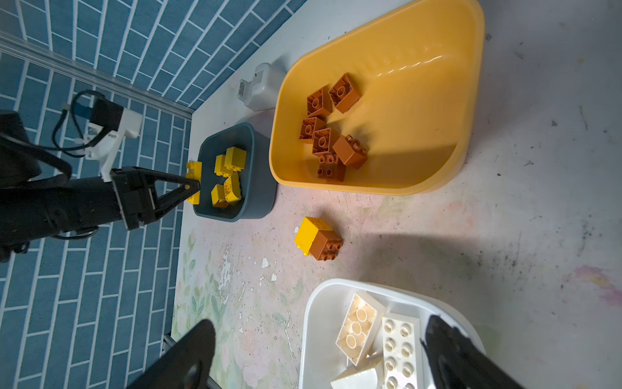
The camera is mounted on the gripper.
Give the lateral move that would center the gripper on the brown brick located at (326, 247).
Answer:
Roughly 1.7 centimeters right.
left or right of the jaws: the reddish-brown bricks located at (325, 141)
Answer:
Looks like right.
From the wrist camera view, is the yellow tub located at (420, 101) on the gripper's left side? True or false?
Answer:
False.
